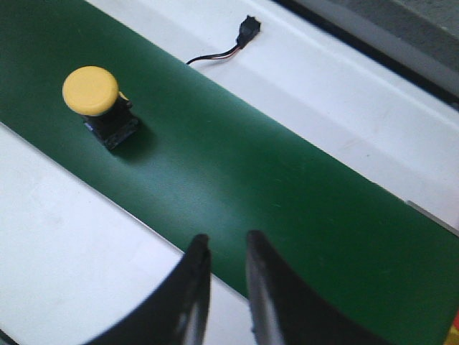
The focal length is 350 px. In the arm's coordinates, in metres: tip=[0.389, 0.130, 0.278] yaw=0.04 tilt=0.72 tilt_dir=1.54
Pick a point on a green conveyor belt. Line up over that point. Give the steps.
Green conveyor belt: at (209, 167)
Where the gripper would land: (222, 283)
Gap right in the picture ≈ -0.011 m
Gap up in the picture ≈ 0.099 m
Picture right, in the arm's axes = (cos(yaw), sin(yaw)) = (cos(0.04), sin(0.04)) = (0.999, 0.040)
Picture up, in the arm's axes = (-sin(yaw), cos(yaw)) = (-0.040, 0.999)
Move = gap right * picture right + gap up * picture up = -0.011 * (0.999, 0.040) + 0.099 * (-0.040, 0.999) = (-0.015, 0.098) m
Target = tip + move = (0.389, 0.130) + (-0.015, 0.098) = (0.374, 0.228) m
Distance to move = sqrt((-0.015)^2 + 0.098^2) = 0.099 m
Lined up already (within 0.02 m)? 0.099 >= 0.02, so no
